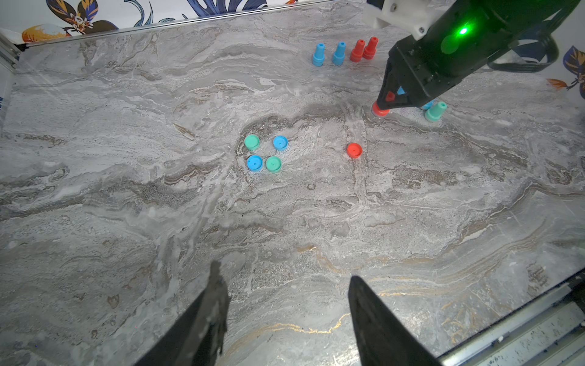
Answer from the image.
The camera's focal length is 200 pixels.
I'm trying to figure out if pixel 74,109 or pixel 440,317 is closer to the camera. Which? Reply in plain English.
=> Pixel 440,317.
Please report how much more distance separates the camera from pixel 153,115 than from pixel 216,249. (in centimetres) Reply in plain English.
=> 8.9 cm.
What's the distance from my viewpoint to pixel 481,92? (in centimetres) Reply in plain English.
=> Maybe 44.9 cm.
